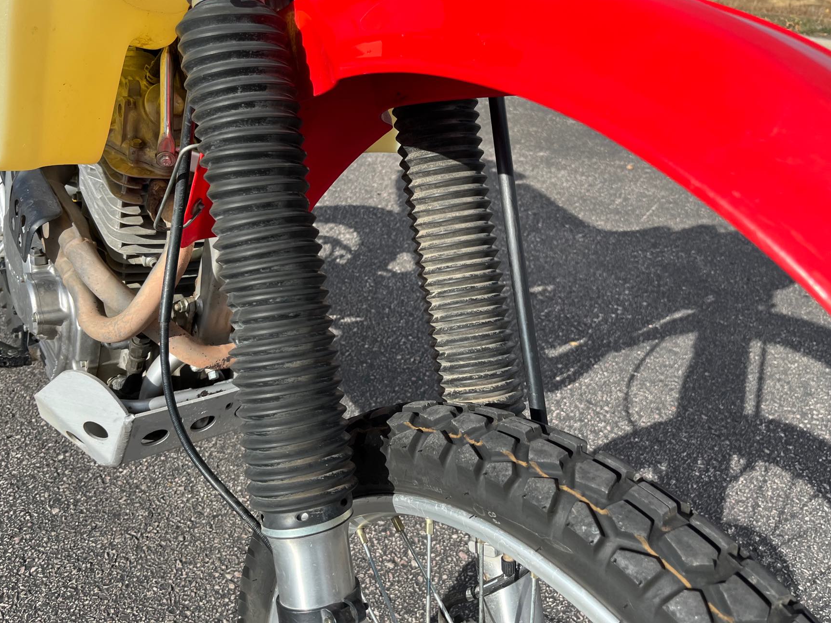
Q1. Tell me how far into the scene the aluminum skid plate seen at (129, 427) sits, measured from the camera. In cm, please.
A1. 118.1

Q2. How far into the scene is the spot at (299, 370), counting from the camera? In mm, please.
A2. 827

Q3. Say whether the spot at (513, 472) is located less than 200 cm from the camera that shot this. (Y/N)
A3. Y

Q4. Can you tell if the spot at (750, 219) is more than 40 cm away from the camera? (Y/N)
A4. Y

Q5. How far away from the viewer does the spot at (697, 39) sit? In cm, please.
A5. 71.5

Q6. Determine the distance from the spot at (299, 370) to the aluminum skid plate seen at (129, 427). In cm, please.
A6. 42.6

